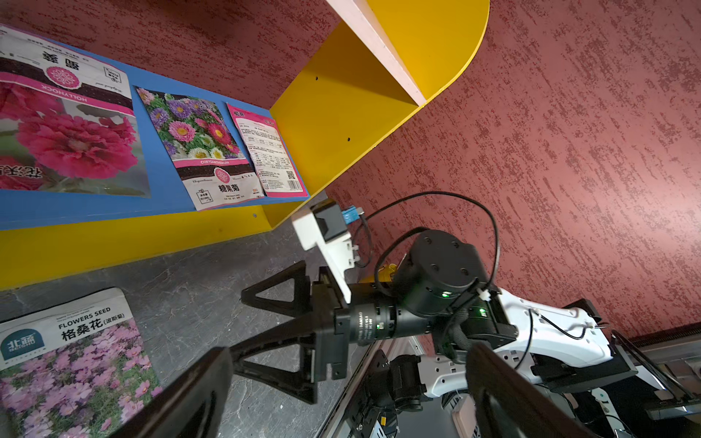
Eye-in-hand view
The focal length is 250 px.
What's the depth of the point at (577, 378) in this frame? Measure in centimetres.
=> 32.7 cm, roughly.
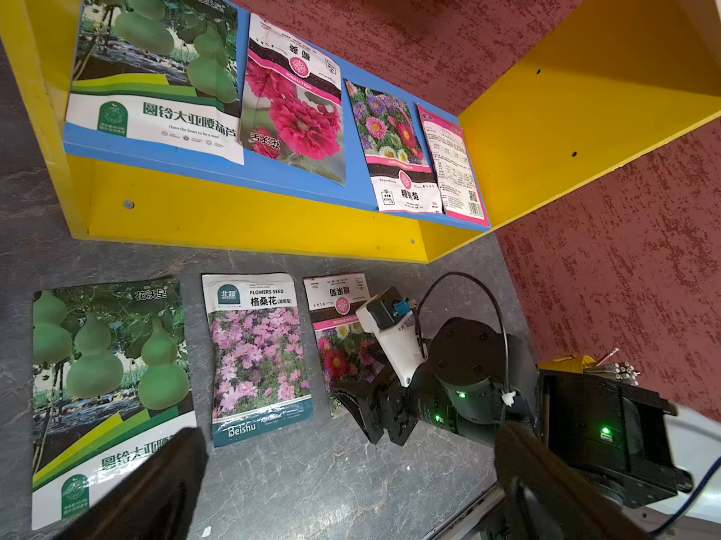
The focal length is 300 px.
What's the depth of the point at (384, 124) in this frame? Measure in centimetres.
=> 39.4 cm, roughly.
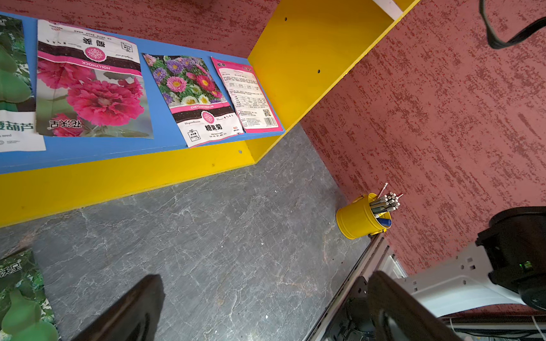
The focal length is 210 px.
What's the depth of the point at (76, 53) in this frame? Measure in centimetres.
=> 26.6 cm, roughly.
